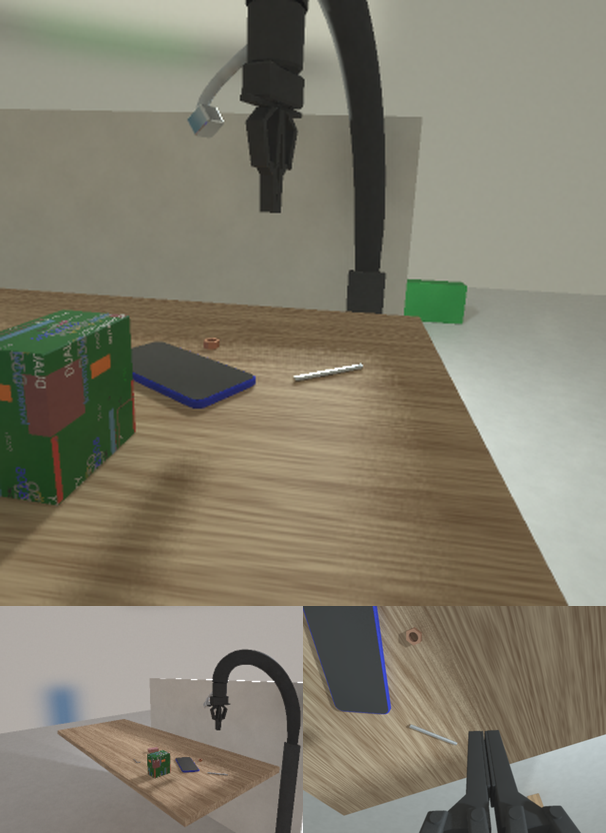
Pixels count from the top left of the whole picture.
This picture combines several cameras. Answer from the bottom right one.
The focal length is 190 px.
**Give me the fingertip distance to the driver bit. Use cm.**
Roughly 19.9cm.

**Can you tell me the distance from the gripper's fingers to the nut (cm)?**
Roughly 16.8cm.

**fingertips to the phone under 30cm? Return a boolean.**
True

